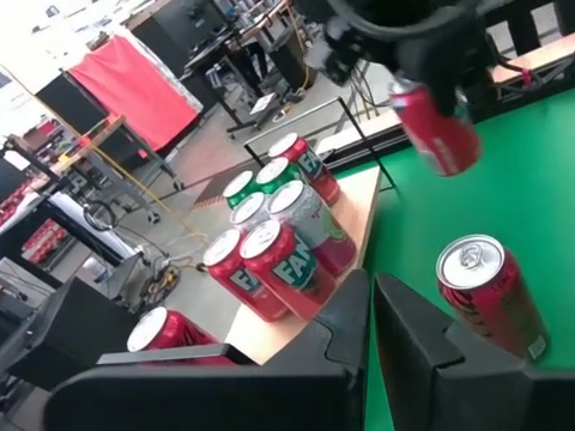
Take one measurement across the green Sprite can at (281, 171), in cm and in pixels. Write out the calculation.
Actual size ≈ 5.9 cm
Opposite edges: (256, 183), (295, 166)
Apparent size = sqrt((295 - 256)^2 + (183 - 166)^2) = 43 px
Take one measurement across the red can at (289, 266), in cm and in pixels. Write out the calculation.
Actual size ≈ 6.0 cm
Opposite edges: (269, 287), (308, 247)
Apparent size = sqrt((308 - 269)^2 + (287 - 247)^2) = 56 px
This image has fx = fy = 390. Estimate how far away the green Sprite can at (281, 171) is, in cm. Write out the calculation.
Depth = focal length * actual size / apparent size = 390 * 5.9 / 43 = 53.5 cm
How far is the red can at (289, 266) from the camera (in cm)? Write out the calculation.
Depth = focal length * actual size / apparent size = 390 * 6.0 / 56 = 41.8 cm
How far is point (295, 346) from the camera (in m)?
0.064
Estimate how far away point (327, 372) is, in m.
0.035
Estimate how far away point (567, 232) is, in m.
0.417
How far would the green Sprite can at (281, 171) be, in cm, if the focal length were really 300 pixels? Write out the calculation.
Depth = focal length * actual size / apparent size = 300 * 5.9 / 43 = 41.2 cm
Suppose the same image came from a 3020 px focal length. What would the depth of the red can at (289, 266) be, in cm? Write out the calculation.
Depth = focal length * actual size / apparent size = 3020 * 6.0 / 56 = 323.6 cm
